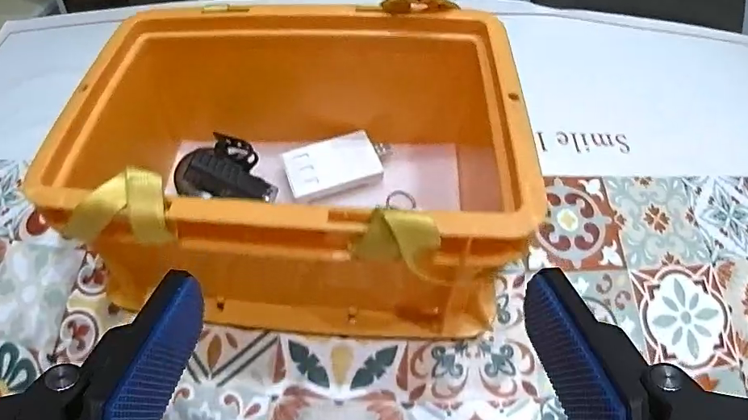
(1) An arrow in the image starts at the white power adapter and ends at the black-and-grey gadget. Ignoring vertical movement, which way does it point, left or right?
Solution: left
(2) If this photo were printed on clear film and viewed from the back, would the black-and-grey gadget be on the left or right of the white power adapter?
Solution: right
